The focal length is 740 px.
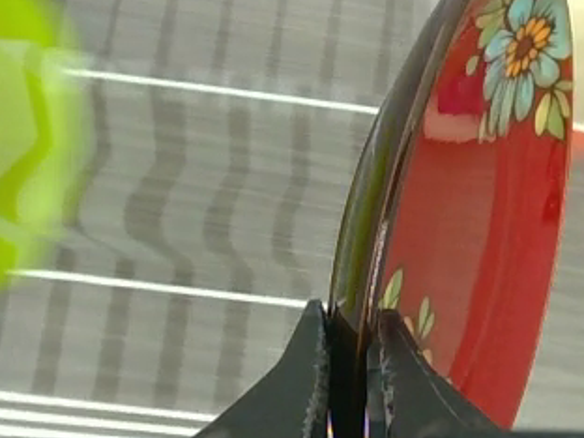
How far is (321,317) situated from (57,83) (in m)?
0.31

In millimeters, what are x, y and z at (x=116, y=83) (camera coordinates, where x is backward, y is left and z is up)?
(-424, 97, 76)

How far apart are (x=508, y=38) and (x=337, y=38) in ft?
0.85

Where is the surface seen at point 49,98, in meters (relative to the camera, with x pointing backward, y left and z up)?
(-0.392, 0.123, 0.062)

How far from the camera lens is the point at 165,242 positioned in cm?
40.8

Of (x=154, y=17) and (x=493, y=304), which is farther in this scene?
(x=154, y=17)

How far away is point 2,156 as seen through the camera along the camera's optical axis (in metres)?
0.37

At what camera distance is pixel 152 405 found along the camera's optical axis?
15.39 inches

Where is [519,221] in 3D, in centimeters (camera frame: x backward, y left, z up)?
(-21.2, -6.7, -0.1)

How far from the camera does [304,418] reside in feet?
0.28

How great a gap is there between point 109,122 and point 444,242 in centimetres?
28.3

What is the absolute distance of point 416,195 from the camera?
0.16m

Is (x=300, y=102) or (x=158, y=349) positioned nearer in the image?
(x=158, y=349)

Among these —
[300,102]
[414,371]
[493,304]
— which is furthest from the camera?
[300,102]

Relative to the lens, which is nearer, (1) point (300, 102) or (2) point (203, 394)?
(2) point (203, 394)

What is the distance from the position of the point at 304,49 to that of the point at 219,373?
0.621 ft

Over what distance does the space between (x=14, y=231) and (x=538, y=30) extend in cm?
28.0

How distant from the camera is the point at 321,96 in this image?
1.395 feet

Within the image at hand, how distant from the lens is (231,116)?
0.42 metres

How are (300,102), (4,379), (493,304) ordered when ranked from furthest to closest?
(300,102)
(4,379)
(493,304)

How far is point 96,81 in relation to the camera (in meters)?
0.42

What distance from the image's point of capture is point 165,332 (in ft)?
1.31

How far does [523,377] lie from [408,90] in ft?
0.46
